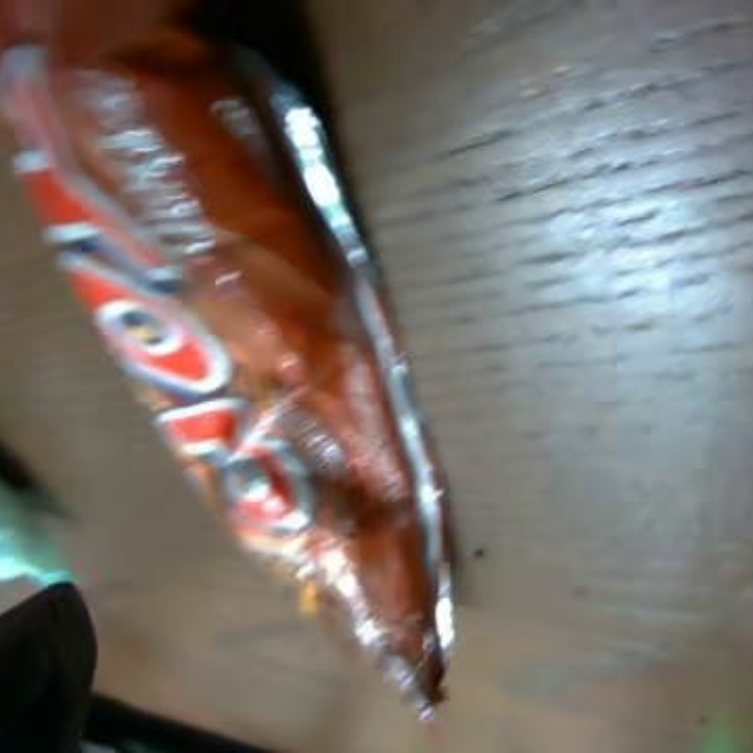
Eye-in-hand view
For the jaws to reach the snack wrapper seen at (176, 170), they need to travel 3 cm to the left, 6 cm up and 1 cm forward.
